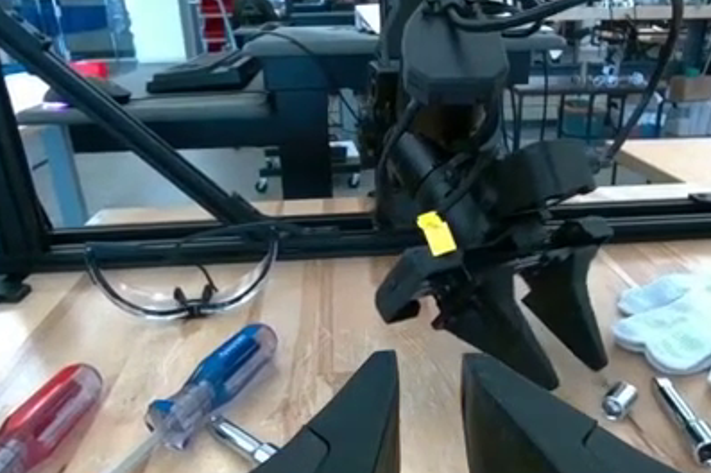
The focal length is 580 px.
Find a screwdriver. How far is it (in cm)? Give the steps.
Pixel: (45, 418)
Edges: (5, 421), (42, 460)
Span in the image = √((42 − 5)² + (460 − 421)²) = 54 px
Real span ≈ 2.8 cm
Depth = focal length × real span / span in the image = 580 × 2.8 / 54 = 30.1 cm
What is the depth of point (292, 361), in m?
0.40
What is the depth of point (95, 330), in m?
0.45
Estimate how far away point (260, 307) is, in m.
0.47
